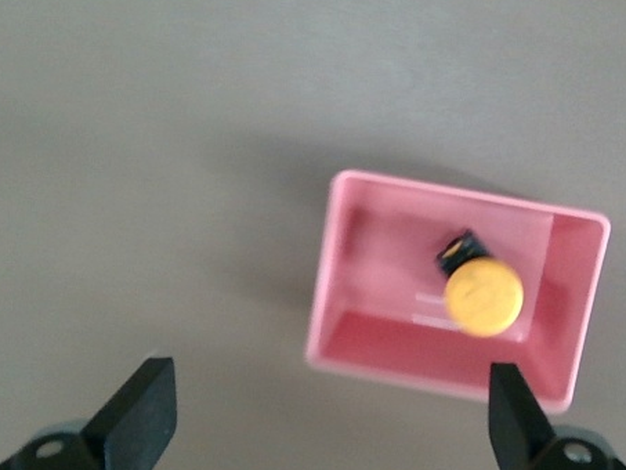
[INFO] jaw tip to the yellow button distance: 0.125 m
